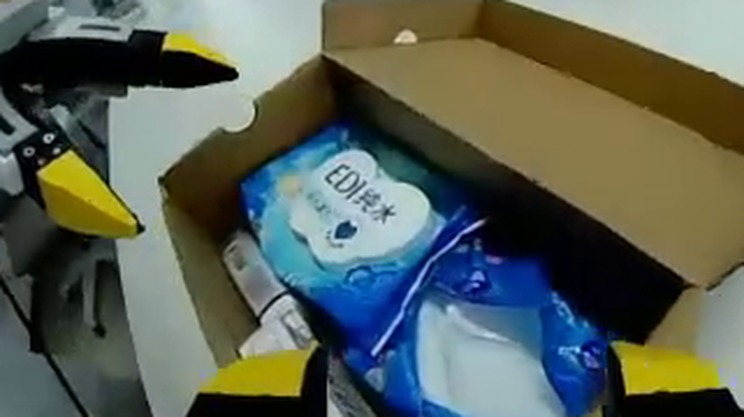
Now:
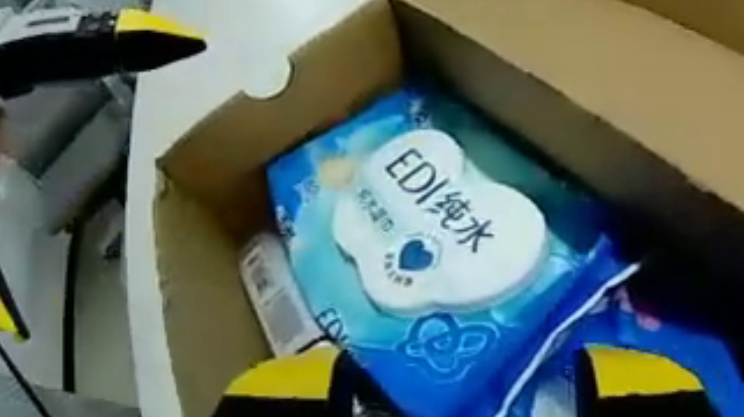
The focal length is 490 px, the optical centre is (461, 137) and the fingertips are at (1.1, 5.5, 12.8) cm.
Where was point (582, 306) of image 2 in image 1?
[445, 247]
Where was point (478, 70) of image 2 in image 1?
[387, 109]
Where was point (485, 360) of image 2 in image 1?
[390, 287]
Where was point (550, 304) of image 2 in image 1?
[428, 248]
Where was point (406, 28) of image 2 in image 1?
[337, 79]
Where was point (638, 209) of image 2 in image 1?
[481, 187]
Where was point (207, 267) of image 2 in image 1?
[202, 254]
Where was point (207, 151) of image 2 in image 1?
[195, 172]
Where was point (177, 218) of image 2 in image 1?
[179, 219]
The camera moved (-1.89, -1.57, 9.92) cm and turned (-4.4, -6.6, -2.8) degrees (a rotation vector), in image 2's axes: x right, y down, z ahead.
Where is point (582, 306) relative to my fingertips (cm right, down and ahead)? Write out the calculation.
In image 1: (445, 247)
Lens distortion: too large to triangulate
Depth ≈ 14.0 cm
Right of the camera ≈ 3.7 cm
Down from the camera ≈ 5.2 cm
Offset = (right, down, depth) - fingertips = (3.7, 5.2, 14.0) - (1.1, 5.5, 12.8) = (2.6, -0.3, 1.2) cm
Between the fingers? maybe
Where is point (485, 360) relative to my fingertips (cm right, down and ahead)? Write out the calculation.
In image 1: (390, 287)
Lens distortion: large, but it has little effect on this depth
With the camera's turn undone = (390, 287) rotated by (4.4, 6.6, 2.8) degrees = (442, 243)
Parallax in y = 243 - 360 = -117 px
Pixels from centre = 243 - 137 = 106 px
Depth = (focal length * move down - pixels from centre * move ahead) / parallax = (490 * (-1.57) - 106 * 9.92) / (-117) = (-769.3 - 1051.52) / (-117) = -1820.82 / (-117) = 15.6 cm
Right of the camera ≈ 0.8 cm
Down from the camera ≈ 7.7 cm
Offset = (right, down, depth) - fingertips = (0.8, 7.7, 15.6) - (1.1, 5.5, 12.8) = (-0.3, 2.2, 2.8) cm
Between the fingers? no
